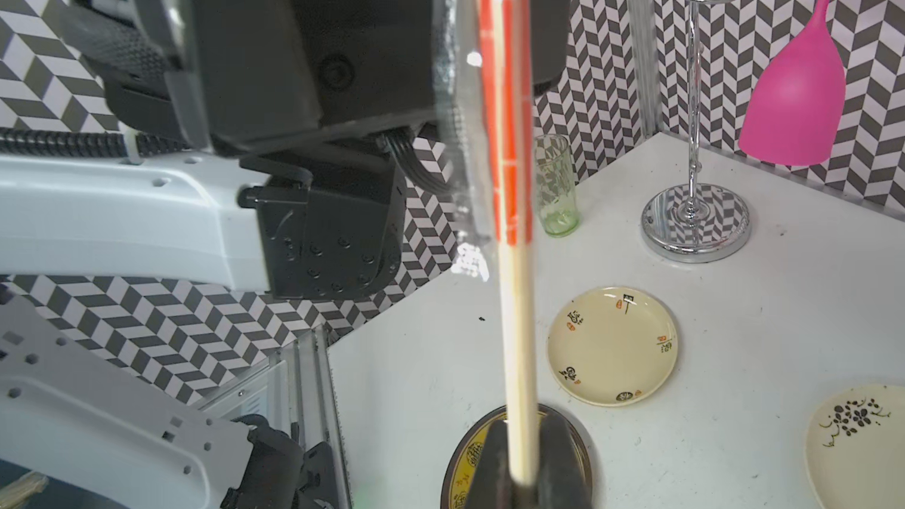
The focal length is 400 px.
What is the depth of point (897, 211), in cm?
49.5
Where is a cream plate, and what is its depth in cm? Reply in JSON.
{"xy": [611, 343], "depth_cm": 48.3}
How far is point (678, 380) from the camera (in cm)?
43.3
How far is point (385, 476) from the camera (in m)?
0.442
